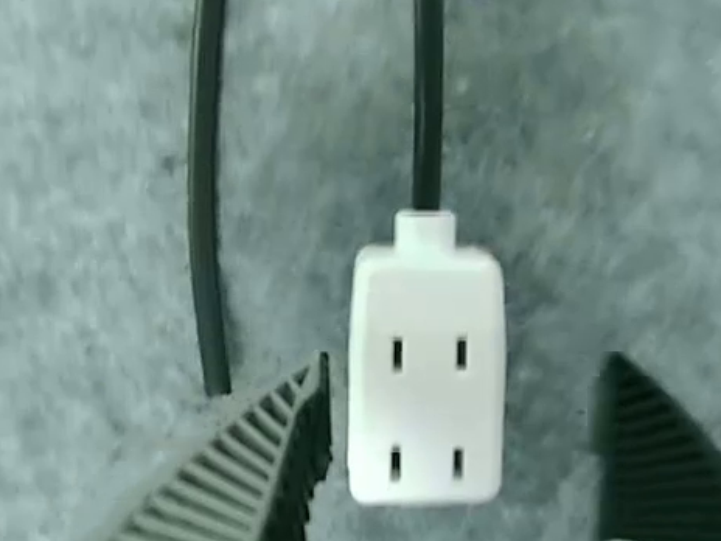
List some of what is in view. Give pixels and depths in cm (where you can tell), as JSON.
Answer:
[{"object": "cord", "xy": [426, 52]}, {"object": "four-slot socket", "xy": [426, 376], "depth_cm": 12.7}]

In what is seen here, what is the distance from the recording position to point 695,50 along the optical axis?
14.2 cm

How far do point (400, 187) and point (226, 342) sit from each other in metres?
0.050

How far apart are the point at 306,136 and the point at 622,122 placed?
66 mm

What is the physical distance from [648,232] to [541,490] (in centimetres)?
6.1

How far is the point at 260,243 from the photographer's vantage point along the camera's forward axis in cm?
14.9

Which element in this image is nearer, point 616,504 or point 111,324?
point 616,504

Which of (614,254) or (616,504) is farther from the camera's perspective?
(614,254)

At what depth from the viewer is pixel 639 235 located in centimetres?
14.7

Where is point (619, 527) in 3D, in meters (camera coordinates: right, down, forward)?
(0.031, 0.031, 0.083)

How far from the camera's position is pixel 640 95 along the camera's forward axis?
14.4cm

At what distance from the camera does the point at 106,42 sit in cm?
14.5

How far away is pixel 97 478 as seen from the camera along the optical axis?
0.512ft

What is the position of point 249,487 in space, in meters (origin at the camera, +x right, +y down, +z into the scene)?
(-0.014, 0.028, 0.092)

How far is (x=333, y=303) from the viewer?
0.494ft

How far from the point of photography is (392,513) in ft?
0.514

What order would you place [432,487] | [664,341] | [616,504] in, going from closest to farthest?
[616,504] → [432,487] → [664,341]

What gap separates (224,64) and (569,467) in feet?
0.373
